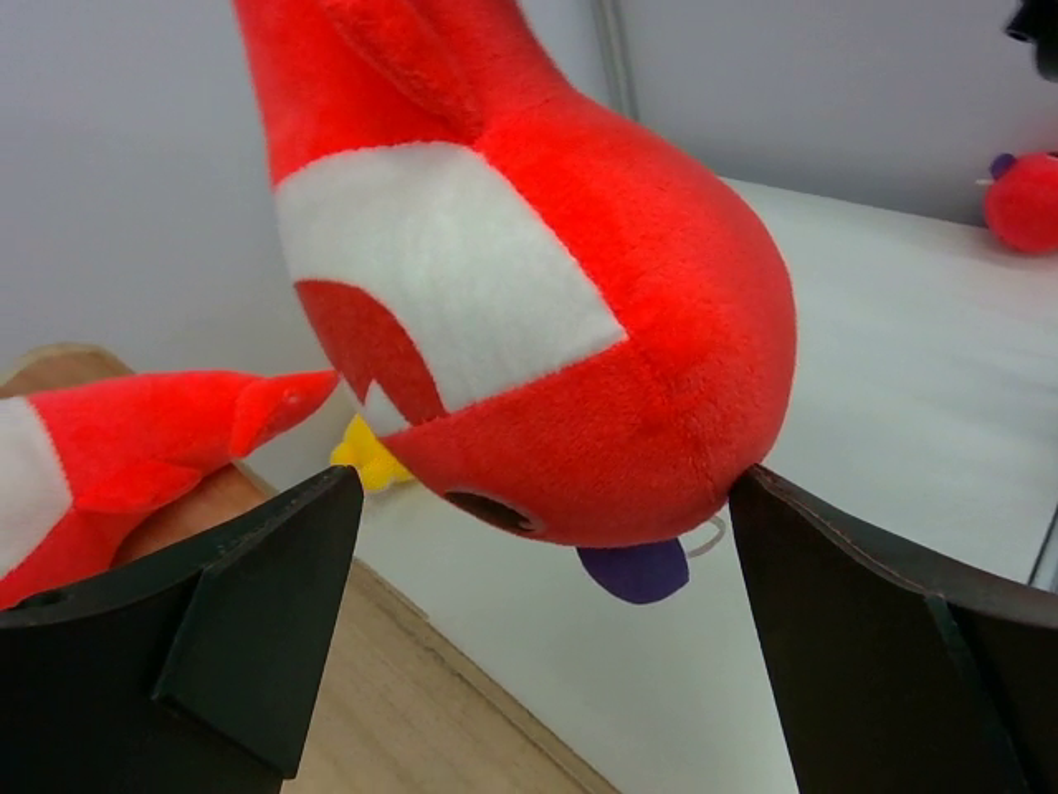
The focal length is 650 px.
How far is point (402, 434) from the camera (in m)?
0.123
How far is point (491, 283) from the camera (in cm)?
10.5
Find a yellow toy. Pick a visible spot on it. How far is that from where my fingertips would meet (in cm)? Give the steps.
Where the fingertips would meet: pixel (541, 481), depth ≈ 14.9 cm
Yellow toy: pixel (381, 470), depth ≈ 76.6 cm
Ahead = object depth - fingertip depth = 76.6 - 14.9 = 61.7 cm
Right of the fingertips ≈ -18.6 cm
Down from the fingertips ≈ 6.7 cm
Total distance = √(ahead² + right² + down²) = √(61.7² + (-18.6)² + 6.7²) = 64.8 cm
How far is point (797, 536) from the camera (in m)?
0.109
